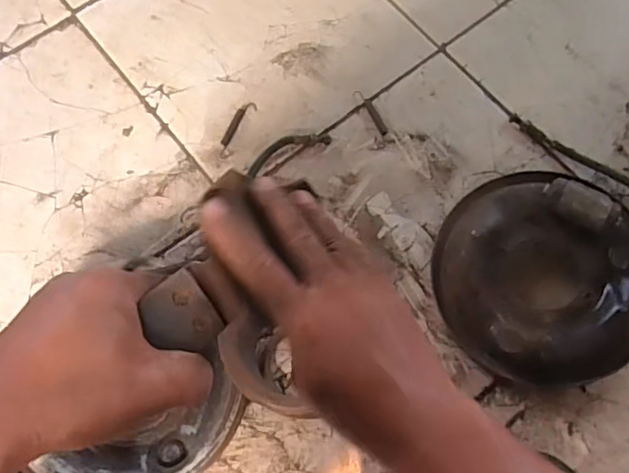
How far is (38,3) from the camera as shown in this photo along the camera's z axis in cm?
85.7

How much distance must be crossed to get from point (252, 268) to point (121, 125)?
59.2 centimetres

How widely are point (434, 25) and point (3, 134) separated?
2.127 feet

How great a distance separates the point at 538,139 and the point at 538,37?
0.175 meters

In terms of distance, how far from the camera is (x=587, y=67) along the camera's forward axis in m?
0.838

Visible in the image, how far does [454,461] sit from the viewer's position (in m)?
0.262

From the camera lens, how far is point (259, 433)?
2.221ft

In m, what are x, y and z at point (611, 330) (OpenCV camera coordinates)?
(0.360, 0.114, 0.680)

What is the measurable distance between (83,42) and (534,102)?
0.673m

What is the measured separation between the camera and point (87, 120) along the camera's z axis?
80.2 cm

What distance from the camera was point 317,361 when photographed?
0.279m

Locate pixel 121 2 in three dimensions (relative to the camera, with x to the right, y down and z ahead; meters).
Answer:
(-0.295, -0.359, 0.858)

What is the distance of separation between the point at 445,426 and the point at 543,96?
683 millimetres

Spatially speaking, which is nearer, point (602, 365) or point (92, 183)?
point (602, 365)

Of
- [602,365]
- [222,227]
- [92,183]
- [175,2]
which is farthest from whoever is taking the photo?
[175,2]

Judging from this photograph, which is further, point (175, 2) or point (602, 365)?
point (175, 2)

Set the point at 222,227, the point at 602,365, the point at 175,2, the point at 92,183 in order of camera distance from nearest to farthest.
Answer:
the point at 222,227 < the point at 602,365 < the point at 92,183 < the point at 175,2

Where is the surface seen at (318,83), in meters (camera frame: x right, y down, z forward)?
(0.007, -0.223, 0.820)

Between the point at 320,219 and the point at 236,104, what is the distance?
519 mm

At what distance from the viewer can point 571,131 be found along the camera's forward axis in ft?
2.627

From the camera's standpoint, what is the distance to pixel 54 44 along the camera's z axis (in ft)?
2.767

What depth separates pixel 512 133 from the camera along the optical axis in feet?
2.619
